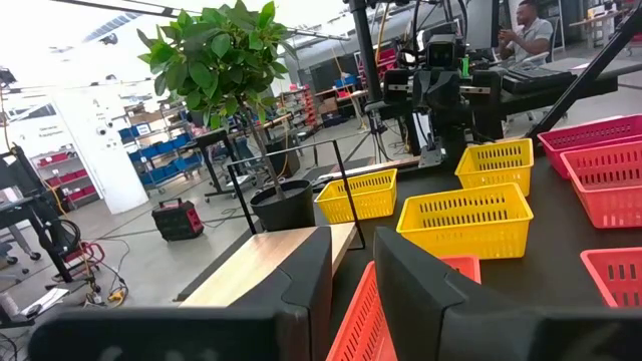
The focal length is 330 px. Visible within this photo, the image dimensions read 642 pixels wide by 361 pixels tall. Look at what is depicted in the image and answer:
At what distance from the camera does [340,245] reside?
55.8 cm

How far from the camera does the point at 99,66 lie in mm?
4150

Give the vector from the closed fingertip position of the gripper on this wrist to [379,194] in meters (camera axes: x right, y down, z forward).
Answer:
(0.121, 0.006, 0.654)

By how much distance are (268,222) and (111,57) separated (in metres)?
4.745

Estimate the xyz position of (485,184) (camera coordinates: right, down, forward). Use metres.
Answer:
(0.321, 0.001, 0.644)

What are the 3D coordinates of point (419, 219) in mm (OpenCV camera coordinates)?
(181, 67, 610)

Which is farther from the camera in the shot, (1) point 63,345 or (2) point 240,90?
(2) point 240,90

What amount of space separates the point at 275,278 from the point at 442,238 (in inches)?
18.40

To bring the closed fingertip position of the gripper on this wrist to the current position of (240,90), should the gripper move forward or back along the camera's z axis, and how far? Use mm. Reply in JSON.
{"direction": "forward", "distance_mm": 480}

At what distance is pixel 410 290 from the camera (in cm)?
7.1

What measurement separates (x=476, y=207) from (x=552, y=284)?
0.637ft

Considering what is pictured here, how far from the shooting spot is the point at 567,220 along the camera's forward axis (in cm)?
51.3

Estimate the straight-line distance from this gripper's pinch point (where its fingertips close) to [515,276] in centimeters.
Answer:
43.0

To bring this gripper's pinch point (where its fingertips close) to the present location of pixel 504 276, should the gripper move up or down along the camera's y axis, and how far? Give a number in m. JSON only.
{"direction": "down", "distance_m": 0.110}

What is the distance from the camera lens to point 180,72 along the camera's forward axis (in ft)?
1.768

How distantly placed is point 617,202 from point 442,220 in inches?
9.71

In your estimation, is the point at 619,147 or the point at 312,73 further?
the point at 312,73

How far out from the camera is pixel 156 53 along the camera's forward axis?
525 millimetres

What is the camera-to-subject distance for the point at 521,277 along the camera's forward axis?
0.436 m

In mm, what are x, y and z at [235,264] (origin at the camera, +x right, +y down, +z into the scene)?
(-162, 149, 595)

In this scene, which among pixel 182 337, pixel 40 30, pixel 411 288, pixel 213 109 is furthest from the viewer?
pixel 40 30

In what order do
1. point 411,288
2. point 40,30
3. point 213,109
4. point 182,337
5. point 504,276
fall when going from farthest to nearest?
point 40,30 > point 213,109 > point 504,276 > point 411,288 > point 182,337

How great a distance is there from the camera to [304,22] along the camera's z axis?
13.893 ft

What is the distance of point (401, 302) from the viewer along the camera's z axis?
0.075 meters

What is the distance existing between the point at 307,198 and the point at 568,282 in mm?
475

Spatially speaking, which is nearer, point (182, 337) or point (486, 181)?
point (182, 337)

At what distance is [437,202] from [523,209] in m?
0.145
